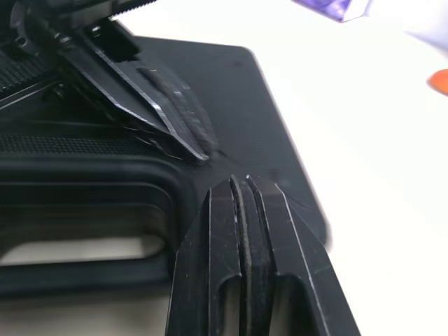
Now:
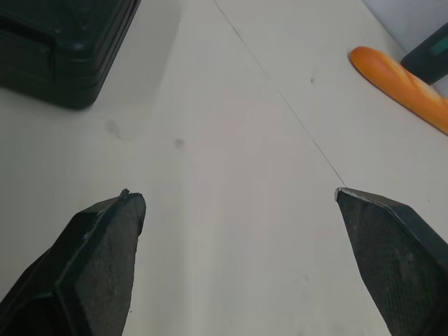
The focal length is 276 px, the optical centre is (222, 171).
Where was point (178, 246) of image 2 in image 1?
out of view
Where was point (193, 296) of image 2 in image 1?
out of view
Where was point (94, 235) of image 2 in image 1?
on the gripper
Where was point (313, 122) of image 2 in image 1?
out of view
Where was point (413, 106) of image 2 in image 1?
out of view
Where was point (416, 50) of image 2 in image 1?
out of view
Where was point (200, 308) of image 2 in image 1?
out of view
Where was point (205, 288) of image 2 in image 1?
out of view
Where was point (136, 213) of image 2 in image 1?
on the gripper
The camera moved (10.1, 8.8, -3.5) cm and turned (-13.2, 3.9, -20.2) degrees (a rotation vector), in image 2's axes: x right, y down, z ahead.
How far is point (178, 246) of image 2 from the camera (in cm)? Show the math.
Match in image 1: out of view, so can't triangulate
Depth by eye ≈ 17.6 cm
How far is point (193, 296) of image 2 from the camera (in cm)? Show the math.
Match in image 1: out of view, so can't triangulate
Depth by eye ≈ 16.6 cm
